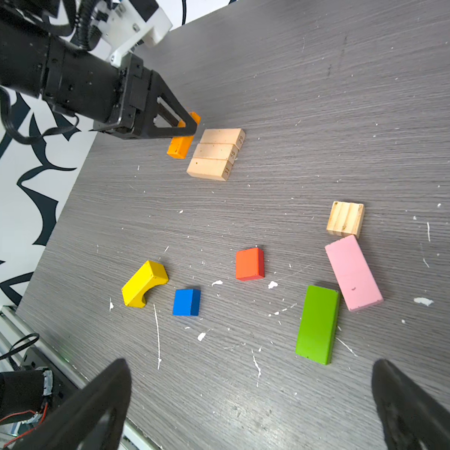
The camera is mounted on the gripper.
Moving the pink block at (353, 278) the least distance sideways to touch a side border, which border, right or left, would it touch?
Right

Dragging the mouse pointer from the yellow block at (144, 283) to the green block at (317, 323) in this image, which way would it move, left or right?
Right

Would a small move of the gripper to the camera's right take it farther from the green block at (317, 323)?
No

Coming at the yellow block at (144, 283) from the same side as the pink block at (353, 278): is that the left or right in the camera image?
Right

